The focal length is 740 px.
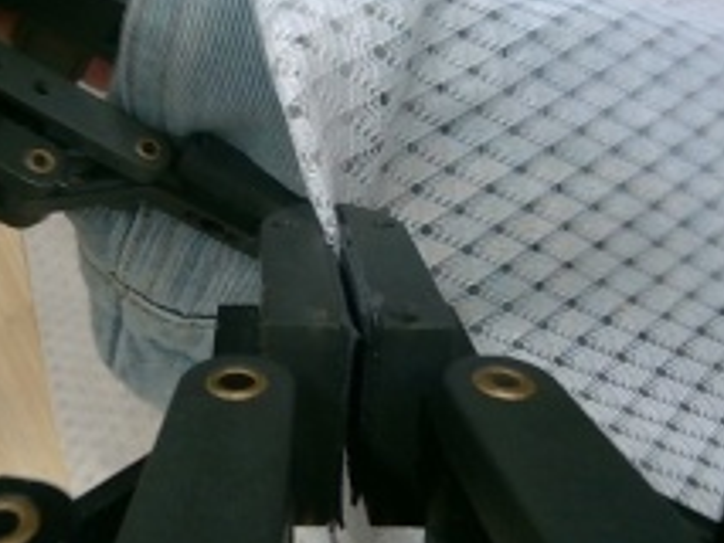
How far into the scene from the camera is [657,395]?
186 mm

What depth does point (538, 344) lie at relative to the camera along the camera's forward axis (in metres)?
0.177

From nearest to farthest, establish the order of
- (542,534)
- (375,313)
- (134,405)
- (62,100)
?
(542,534) → (375,313) → (62,100) → (134,405)

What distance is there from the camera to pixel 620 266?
0.181m

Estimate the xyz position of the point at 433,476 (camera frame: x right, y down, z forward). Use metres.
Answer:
(0.007, 0.021, 0.080)

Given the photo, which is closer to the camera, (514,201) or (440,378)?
(440,378)

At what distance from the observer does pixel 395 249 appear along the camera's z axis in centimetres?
9.7

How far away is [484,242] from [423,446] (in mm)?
91

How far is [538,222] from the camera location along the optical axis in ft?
0.560

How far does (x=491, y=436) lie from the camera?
0.067 m

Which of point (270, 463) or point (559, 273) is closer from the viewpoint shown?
point (270, 463)

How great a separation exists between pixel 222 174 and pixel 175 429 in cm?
8.6

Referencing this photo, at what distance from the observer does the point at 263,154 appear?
148mm

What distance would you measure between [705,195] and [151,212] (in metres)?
0.132

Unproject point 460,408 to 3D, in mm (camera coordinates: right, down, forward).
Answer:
(9, 13, 71)

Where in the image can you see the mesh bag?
[647, 151]

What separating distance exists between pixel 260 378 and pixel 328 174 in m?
0.051

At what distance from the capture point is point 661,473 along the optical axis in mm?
185
